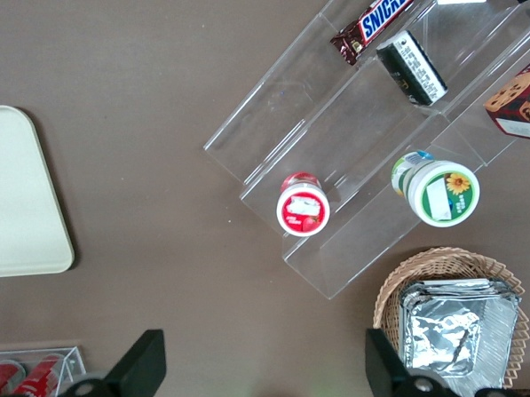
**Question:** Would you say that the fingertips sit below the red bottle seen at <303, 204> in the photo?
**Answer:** Yes.

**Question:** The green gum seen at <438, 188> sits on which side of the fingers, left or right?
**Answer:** Right.

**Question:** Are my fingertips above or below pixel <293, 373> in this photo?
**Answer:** Above.

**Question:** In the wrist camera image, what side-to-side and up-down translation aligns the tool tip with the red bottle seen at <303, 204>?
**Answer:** Right: 24mm / up: 37mm.

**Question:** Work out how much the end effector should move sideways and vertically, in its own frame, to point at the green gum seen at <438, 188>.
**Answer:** Right: 132mm / up: 57mm.

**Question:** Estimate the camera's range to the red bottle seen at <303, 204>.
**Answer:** 350mm.

